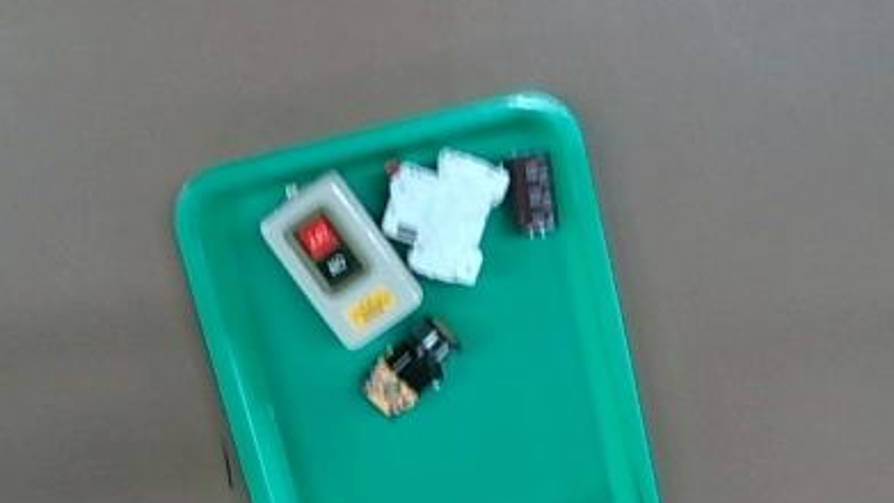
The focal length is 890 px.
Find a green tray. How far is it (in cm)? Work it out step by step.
Position in the image: (479, 501)
Edges: (229, 415), (621, 321)
Span in the image = √((621 − 229)² + (415 − 321)²) = 403 px
Actual span ≈ 26.1 cm
Distance = focal length × actual span / span in the image = 890 × 26.1 / 403 = 57.6 cm
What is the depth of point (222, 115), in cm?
56.6
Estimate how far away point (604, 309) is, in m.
0.576
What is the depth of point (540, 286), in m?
0.588
